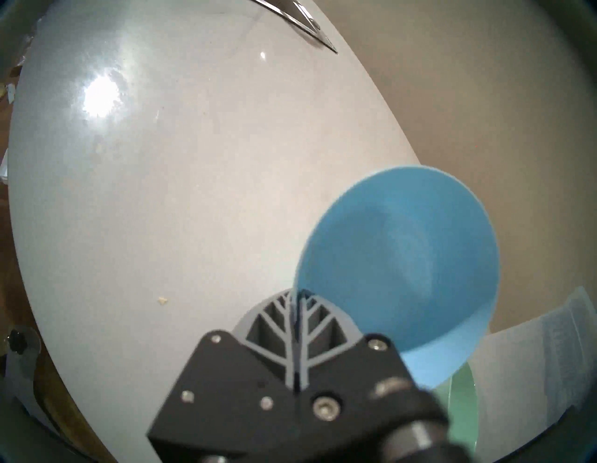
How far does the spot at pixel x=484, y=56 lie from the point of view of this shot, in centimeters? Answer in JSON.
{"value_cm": 64.3}
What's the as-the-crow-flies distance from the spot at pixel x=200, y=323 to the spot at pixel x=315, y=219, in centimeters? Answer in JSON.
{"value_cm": 11.3}
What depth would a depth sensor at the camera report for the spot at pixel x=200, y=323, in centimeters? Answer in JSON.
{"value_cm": 9.1}
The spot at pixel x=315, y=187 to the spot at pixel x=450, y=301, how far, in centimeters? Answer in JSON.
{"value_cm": 14.1}
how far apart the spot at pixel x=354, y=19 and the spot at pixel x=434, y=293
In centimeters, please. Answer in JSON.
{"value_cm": 121.1}
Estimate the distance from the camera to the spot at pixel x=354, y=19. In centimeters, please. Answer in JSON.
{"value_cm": 85.4}
